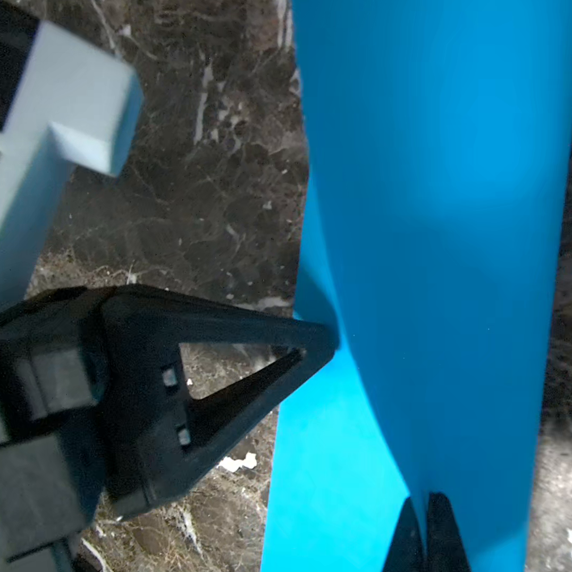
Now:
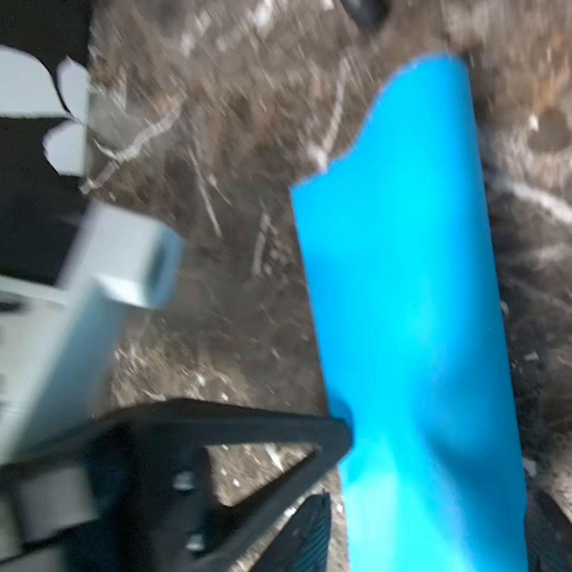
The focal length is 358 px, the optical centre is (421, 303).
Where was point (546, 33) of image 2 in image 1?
out of view
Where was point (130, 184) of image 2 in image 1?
out of view
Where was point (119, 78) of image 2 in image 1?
out of view
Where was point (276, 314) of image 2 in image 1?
[228, 186]
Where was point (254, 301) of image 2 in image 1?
[199, 174]
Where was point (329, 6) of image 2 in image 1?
out of view
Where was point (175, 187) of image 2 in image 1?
hidden
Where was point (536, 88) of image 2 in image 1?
out of view
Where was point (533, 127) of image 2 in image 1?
out of view
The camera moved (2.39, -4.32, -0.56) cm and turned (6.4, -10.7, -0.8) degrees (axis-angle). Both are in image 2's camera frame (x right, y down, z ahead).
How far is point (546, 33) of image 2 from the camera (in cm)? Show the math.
Same point in image 1: out of view, so can't triangulate
Depth ≈ 13.2 cm
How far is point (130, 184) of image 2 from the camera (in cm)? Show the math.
Same point in image 1: out of view, so can't triangulate
Depth ≈ 35.5 cm
